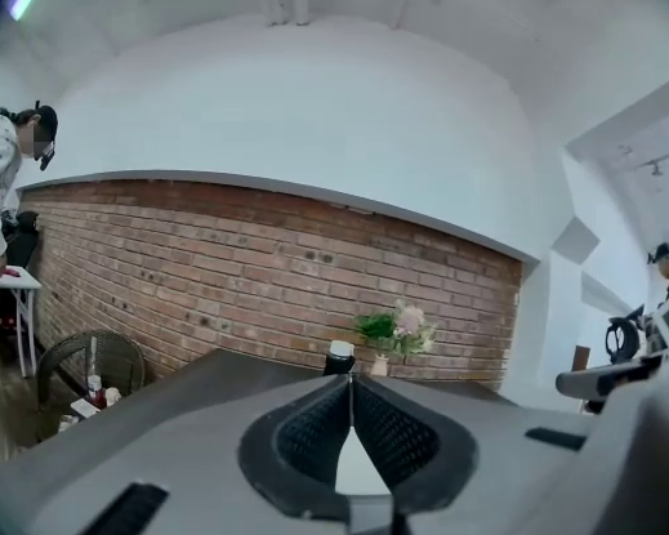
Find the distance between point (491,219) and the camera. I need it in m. 0.693
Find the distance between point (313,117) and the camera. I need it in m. 0.706
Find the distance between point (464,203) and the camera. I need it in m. 0.693
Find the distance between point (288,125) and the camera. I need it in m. 0.697
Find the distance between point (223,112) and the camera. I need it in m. 0.697
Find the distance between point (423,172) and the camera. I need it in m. 0.698
